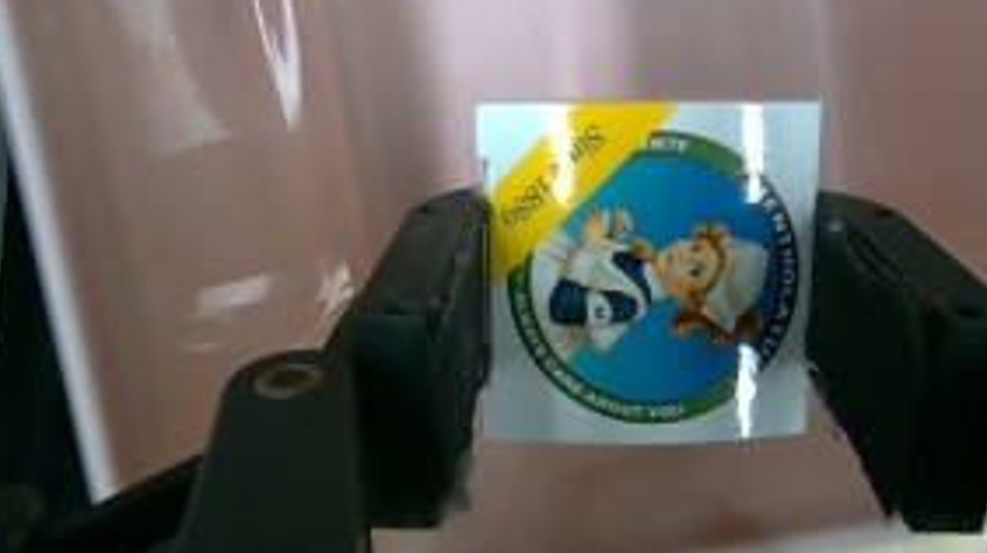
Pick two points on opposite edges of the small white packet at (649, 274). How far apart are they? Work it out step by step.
True size ~ 4.7 cm
Edges: (649, 103), (649, 442)
Apparent size = 442 - 103 = 339 px
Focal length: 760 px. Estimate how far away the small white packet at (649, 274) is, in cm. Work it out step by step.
Distance from the camera = focal length * true size / apparent size = 760 * 4.7 / 339 = 10.5 cm
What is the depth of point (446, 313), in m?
0.078
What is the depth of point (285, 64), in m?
0.211
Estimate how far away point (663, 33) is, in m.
0.215
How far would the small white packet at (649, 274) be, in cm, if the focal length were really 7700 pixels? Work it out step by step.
Distance from the camera = focal length * true size / apparent size = 7700 * 4.7 / 339 = 106.8 cm
